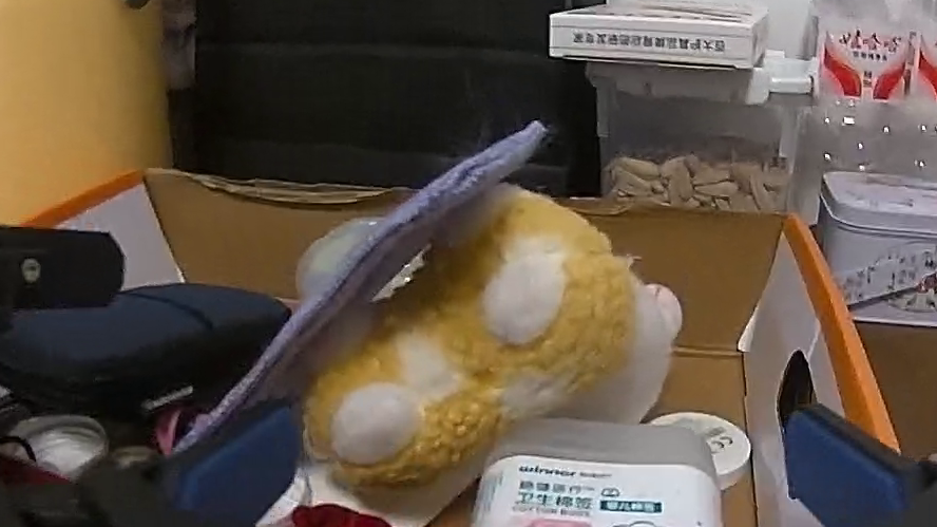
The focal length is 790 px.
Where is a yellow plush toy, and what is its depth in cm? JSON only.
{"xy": [521, 318], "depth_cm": 19.1}
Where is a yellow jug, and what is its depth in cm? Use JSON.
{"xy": [53, 17], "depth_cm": 33.6}
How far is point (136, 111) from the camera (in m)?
0.388
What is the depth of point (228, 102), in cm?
47.2
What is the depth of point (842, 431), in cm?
11.9
